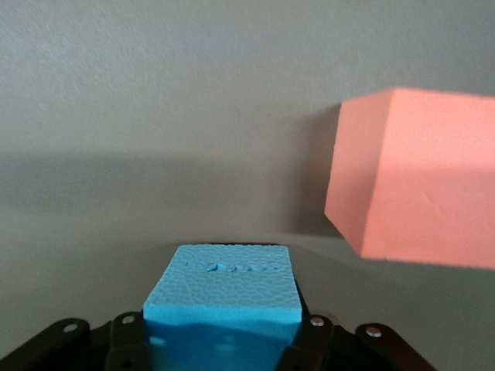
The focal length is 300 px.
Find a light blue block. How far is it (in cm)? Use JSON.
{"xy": [222, 307], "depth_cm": 11.0}
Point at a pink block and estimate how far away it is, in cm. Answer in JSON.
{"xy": [411, 195], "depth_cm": 10.6}
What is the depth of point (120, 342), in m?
0.10
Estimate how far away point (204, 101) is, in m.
0.16
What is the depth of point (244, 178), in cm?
16.4
